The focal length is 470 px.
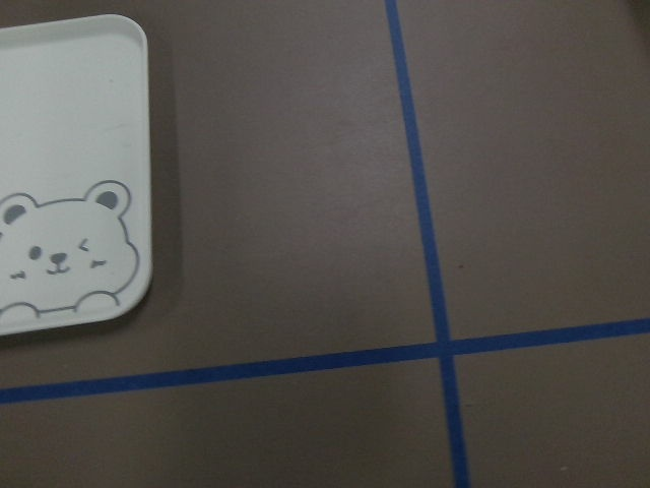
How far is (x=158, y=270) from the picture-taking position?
1.137ft

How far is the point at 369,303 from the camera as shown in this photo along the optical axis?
341 mm

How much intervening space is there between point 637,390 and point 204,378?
300 mm

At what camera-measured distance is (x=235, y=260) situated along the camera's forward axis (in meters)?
0.350

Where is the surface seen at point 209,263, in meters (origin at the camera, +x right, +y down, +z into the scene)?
(-0.086, 0.016, 0.349)

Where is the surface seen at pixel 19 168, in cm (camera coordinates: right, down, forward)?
(-24.2, -5.9, 37.0)

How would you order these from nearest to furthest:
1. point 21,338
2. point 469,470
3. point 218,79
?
point 469,470 < point 21,338 < point 218,79

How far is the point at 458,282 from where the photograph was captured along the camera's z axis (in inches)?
13.65

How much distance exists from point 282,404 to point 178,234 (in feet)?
0.483

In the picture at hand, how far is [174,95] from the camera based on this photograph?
39.4cm

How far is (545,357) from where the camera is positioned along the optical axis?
331mm

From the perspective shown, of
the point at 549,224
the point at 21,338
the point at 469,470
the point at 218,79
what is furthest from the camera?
the point at 218,79

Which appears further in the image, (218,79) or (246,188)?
(218,79)

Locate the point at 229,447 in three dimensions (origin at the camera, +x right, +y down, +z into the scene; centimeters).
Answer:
(-6.4, 13.6, 31.1)

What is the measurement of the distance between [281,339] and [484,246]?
16.7 cm

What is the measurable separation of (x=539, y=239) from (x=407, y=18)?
0.748 ft

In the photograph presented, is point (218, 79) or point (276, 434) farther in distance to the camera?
point (218, 79)

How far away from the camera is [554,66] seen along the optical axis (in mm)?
407

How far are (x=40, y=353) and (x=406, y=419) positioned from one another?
259mm

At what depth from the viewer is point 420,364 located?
1.078 feet

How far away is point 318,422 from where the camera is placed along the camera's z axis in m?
0.316

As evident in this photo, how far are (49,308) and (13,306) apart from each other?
0.026m

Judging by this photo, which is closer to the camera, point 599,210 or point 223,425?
point 223,425
